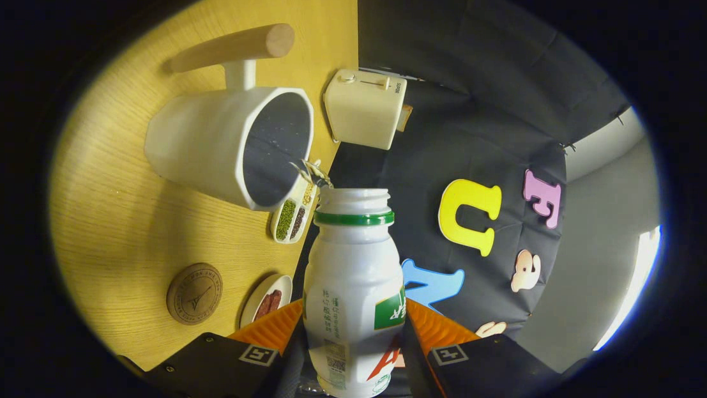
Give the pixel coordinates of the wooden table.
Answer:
[128, 234]

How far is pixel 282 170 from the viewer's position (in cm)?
14.2

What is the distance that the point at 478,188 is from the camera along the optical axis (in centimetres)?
77.8

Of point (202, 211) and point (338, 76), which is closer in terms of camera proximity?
point (202, 211)

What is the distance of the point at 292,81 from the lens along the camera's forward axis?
0.896 ft

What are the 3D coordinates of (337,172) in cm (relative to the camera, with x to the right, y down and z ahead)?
(-5.9, -11.2, 77.0)

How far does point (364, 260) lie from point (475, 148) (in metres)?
0.964

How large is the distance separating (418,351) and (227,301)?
0.954 feet

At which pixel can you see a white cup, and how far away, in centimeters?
(224, 145), 7.6 centimeters

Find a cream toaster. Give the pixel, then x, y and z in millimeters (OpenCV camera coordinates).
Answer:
(364, 107), at (23, -218, 393)

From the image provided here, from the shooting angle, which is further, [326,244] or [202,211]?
[202,211]

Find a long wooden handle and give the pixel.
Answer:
(234, 48)

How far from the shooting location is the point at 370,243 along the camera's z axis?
0.091 m

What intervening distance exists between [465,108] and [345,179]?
763 millimetres

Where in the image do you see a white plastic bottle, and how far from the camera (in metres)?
[352,285], 0.084 metres

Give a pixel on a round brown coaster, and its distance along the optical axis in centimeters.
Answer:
[195,293], 15.8 centimeters

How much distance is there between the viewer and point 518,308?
0.658 metres

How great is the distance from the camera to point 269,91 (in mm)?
81

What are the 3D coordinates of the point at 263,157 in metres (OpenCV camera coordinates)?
(-0.063, -0.034, 0.135)

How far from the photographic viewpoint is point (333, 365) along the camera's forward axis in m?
0.086

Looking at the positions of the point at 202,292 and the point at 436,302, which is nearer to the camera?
the point at 202,292

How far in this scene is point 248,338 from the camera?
7.2 centimetres

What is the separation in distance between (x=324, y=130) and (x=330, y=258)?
48.5 centimetres
